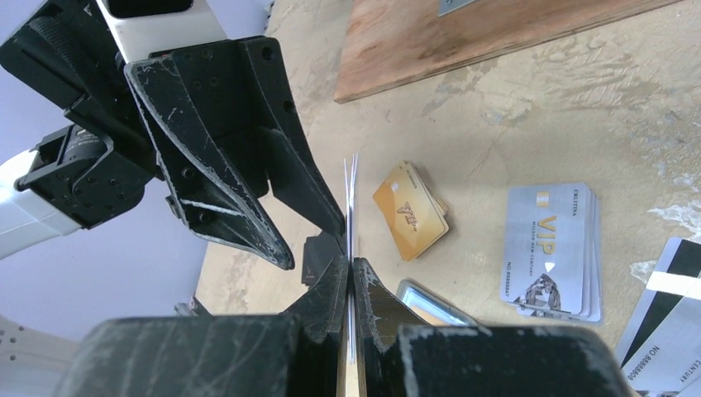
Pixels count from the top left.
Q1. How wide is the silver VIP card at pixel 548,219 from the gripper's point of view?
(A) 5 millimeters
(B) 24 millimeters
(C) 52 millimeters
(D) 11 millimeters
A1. (C)

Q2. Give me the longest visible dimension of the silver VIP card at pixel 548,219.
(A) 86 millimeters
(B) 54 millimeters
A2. (A)

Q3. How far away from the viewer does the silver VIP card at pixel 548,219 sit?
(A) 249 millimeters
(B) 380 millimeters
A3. (A)

